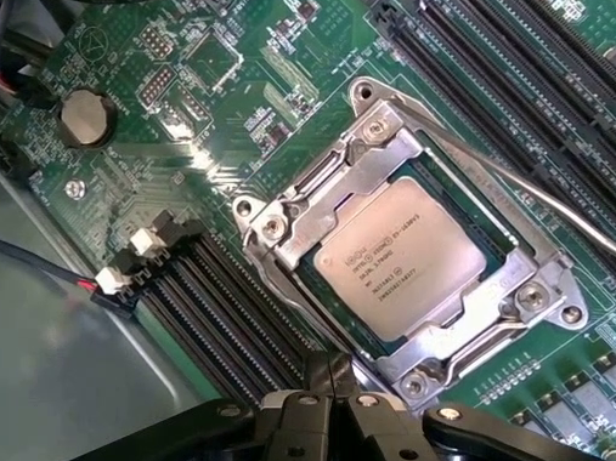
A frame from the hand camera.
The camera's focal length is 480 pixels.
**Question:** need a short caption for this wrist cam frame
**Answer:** Gripper over a computer motherboard

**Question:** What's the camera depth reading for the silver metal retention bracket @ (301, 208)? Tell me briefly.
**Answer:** 160 mm, roughly.

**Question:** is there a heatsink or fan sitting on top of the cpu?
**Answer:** No, the top of the CPU is uncovered.

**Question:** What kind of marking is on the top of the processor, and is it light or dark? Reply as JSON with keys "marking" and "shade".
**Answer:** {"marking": "printed text", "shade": "dark"}

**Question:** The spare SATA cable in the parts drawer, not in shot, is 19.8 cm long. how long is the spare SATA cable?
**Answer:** 19.8 cm

